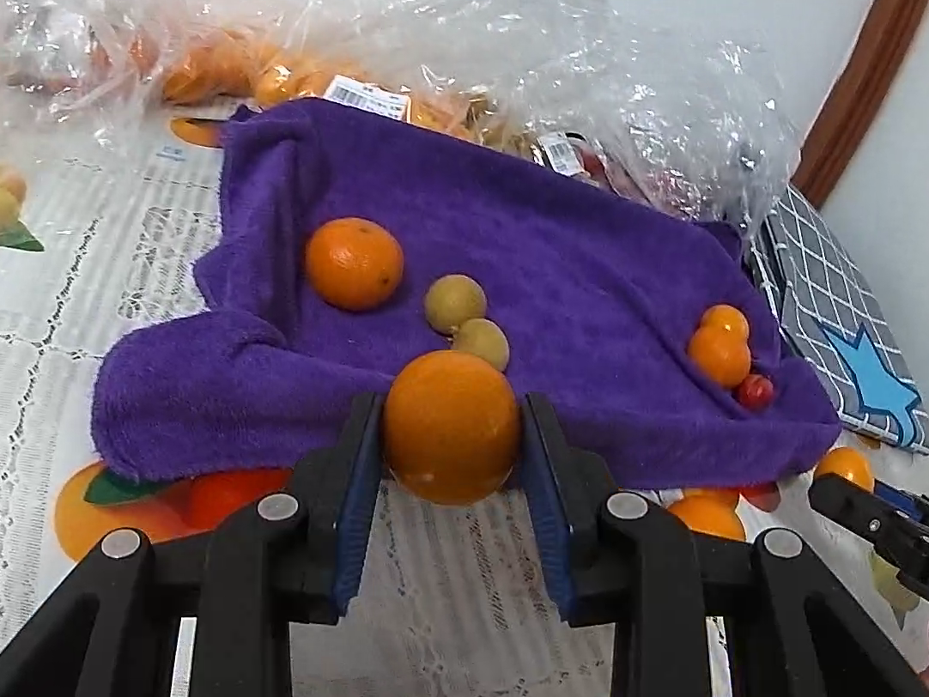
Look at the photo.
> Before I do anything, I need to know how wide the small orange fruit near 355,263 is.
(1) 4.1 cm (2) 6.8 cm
1
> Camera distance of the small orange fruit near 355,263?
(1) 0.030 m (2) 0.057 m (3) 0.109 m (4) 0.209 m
4
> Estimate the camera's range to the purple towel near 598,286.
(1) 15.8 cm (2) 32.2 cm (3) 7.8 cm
2
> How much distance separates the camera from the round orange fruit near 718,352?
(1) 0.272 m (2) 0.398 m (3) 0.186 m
1
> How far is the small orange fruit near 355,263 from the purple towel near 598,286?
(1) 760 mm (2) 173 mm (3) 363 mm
2
